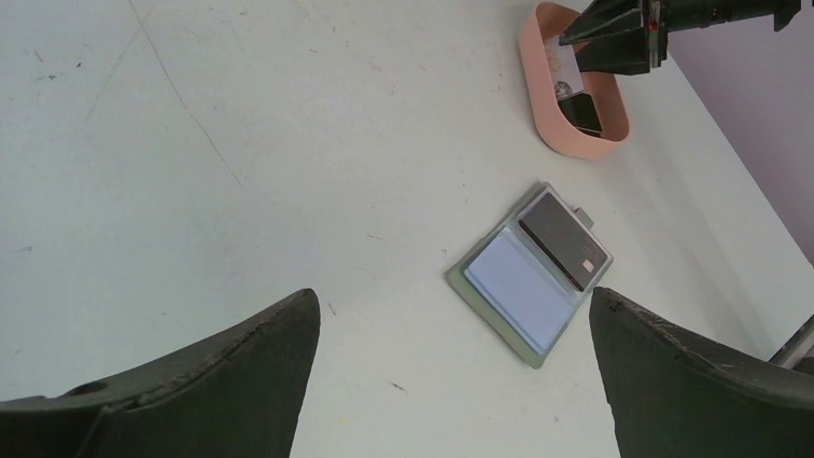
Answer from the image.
[request] The length of the black card at [559, 235] is what?
[reply] Around 86 mm long.
